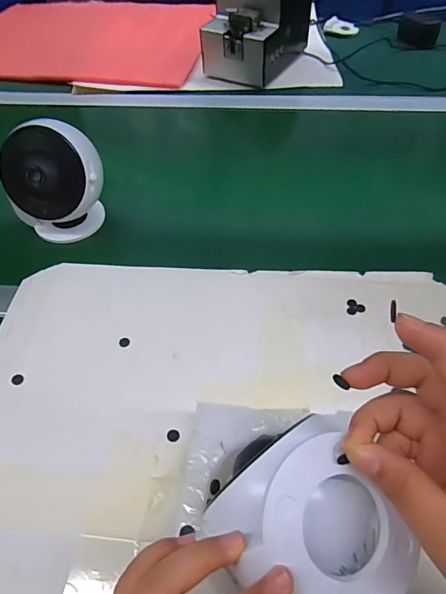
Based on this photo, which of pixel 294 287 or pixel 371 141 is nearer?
pixel 294 287

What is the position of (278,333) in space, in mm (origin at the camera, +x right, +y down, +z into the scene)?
(55, 36, 404)

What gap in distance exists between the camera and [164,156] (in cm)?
117.0

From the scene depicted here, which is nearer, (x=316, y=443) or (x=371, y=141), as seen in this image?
(x=316, y=443)

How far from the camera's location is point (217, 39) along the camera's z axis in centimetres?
72.2

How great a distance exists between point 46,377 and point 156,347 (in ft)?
0.34

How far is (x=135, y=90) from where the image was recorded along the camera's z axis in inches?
29.74

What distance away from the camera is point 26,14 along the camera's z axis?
2.884 ft

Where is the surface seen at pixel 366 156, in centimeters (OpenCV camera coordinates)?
(40.6, -39.9, 117.4)

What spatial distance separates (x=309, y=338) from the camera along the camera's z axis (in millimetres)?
403

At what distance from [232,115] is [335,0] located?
1.155 ft

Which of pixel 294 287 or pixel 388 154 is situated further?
pixel 388 154

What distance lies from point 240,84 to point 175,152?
46.3cm

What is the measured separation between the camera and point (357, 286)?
43.2 centimetres

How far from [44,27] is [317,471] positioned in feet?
3.45

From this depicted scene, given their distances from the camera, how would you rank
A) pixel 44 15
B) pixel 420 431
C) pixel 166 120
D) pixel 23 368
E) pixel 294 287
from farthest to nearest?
pixel 166 120 → pixel 44 15 → pixel 294 287 → pixel 23 368 → pixel 420 431

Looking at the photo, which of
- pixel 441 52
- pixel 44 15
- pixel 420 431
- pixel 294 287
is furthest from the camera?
pixel 44 15

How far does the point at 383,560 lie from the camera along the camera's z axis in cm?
19.9

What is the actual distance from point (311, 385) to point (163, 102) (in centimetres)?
63.2

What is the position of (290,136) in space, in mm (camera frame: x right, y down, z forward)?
(191, -456, 1179)

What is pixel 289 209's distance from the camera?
4.112 ft

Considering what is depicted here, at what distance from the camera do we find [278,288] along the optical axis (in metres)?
0.43

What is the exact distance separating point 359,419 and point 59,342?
0.989 feet
